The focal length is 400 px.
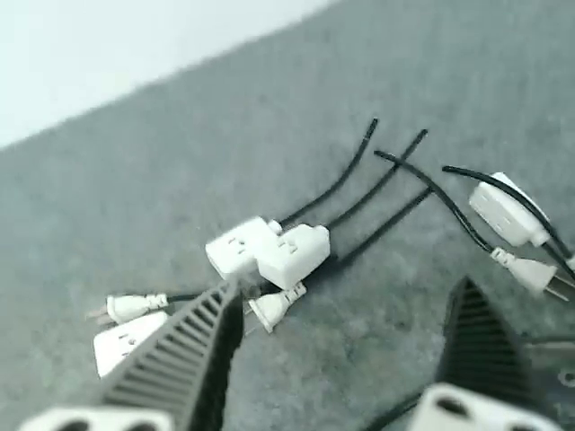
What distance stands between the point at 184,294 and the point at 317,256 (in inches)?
3.72

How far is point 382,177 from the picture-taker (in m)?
0.30

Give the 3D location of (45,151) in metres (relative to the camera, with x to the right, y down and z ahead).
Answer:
(-0.207, -0.056, 0.351)

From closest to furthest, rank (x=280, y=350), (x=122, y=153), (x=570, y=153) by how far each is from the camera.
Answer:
(x=280, y=350)
(x=570, y=153)
(x=122, y=153)

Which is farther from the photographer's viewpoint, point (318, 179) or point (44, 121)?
point (44, 121)

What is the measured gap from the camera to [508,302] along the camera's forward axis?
0.816 feet

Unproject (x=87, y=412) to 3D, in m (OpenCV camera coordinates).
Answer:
(-0.035, 0.034, 0.071)

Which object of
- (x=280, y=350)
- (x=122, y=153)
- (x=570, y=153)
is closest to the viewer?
(x=280, y=350)

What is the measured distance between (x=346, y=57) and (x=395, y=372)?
25.7 cm

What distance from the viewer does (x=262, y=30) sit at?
38.2 centimetres

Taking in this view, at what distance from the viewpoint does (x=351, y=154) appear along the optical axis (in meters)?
0.31

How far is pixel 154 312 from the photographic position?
26.2 centimetres

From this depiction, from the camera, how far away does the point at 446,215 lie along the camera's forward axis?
10.95 inches

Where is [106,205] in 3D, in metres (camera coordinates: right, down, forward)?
(-0.141, -0.009, 0.319)

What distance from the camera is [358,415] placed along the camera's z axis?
0.23m

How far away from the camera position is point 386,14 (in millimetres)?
370

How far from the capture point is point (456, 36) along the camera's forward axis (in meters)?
0.35

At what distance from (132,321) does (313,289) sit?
116 millimetres

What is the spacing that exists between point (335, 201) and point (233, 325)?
0.646ft

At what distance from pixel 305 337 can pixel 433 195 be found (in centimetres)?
13.2

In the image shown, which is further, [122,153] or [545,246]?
[122,153]

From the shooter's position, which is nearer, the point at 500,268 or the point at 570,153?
the point at 500,268

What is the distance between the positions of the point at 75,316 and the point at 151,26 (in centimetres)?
27.1
